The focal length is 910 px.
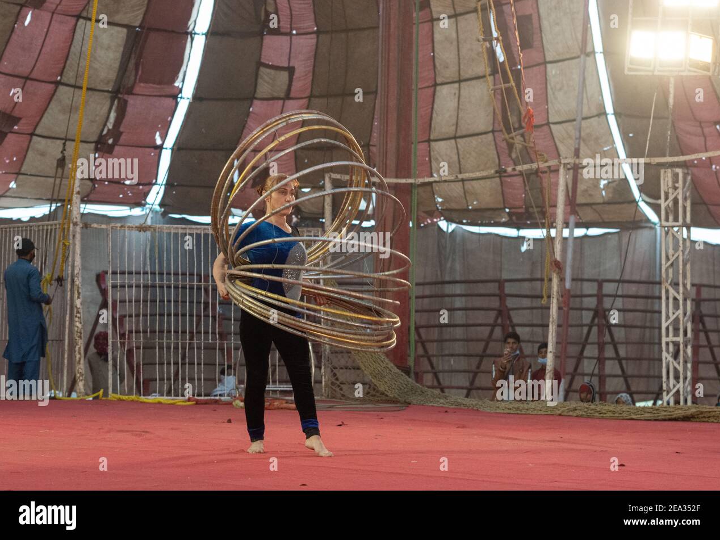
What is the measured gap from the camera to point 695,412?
669 cm

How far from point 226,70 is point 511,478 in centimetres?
1083

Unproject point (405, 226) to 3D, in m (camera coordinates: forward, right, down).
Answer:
(9.09, 0.46, -0.43)

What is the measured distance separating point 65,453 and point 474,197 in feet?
30.9

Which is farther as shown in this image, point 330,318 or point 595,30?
point 595,30

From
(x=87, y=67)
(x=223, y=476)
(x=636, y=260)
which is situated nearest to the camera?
(x=223, y=476)

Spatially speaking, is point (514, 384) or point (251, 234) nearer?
point (251, 234)

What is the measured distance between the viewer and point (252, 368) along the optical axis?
12.9 ft

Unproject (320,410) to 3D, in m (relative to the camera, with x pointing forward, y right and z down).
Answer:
(7.32, -0.32, 1.13)

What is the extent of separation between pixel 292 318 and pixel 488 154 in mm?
9590

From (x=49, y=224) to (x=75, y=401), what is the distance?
5.38ft

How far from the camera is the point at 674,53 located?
9430 mm

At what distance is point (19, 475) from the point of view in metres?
3.15

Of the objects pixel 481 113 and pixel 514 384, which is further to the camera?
pixel 481 113

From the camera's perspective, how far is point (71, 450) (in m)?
4.10

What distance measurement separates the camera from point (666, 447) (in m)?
4.79

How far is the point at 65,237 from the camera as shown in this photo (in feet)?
27.2

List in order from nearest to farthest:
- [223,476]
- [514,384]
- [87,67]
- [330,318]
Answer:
[223,476]
[330,318]
[87,67]
[514,384]

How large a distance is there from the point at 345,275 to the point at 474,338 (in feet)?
27.6

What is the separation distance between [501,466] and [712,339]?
9281 millimetres

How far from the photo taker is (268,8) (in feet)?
43.4

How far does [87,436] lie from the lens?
4.88 m

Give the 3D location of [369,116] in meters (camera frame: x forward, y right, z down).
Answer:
(13.05, 0.13, -2.20)
